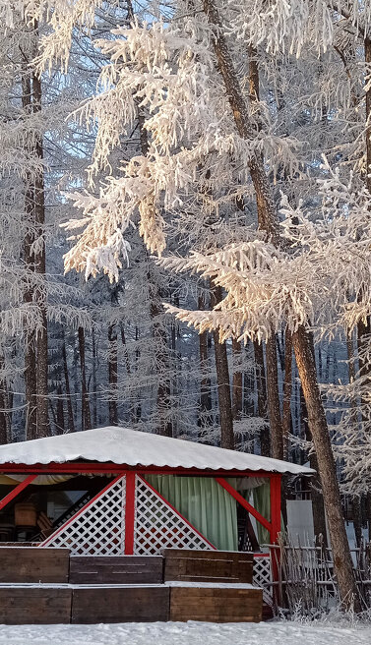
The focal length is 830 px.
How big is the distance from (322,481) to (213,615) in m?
2.16

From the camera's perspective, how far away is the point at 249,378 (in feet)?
90.0

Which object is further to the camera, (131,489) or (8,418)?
(8,418)

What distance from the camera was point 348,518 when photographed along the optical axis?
3799cm

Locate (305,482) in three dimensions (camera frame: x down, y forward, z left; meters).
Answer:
(5.16, 26.64, -3.87)

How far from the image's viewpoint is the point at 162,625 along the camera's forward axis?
29.6ft

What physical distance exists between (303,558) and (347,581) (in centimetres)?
79

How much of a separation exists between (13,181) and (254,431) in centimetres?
882

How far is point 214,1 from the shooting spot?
34.9ft

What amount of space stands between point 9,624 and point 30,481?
225cm

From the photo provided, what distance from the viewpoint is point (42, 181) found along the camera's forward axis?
16.7 m

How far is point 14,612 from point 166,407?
12.1 metres

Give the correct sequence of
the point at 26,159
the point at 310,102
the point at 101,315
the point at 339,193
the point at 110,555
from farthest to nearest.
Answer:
the point at 101,315, the point at 26,159, the point at 310,102, the point at 110,555, the point at 339,193

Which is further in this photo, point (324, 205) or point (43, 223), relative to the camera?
point (43, 223)

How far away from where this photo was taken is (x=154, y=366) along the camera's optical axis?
20.9 m

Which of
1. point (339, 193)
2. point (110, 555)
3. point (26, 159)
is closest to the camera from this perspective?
point (339, 193)

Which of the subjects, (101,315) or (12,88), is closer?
(12,88)

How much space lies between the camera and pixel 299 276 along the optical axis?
29.0 ft

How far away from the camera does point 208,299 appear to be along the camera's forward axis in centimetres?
2586

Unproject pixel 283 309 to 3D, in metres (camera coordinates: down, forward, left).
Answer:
(-0.15, 9.32, -1.11)

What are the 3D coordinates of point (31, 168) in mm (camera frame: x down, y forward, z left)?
(-2865, 15363, 2855)

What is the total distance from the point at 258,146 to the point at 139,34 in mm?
2133

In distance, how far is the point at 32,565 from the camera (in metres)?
9.50
